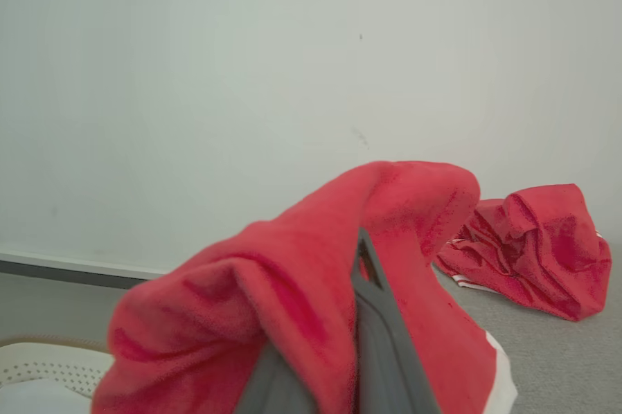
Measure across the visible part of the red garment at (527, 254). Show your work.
Real size ≈ 12.5 cm
Endpoints: (513, 301), (550, 185)
Size in the image = √((550 − 513)² + (301 − 185)²) = 122 px
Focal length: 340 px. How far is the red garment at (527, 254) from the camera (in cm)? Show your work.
Depth = focal length × real size / size in the image = 340 × 12.5 / 122 = 34.8 cm
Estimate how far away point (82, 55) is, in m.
0.559
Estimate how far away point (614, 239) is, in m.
0.687
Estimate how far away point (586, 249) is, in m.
0.322
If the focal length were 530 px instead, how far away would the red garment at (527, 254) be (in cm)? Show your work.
Depth = focal length × real size / size in the image = 530 × 12.5 / 122 = 54.3 cm
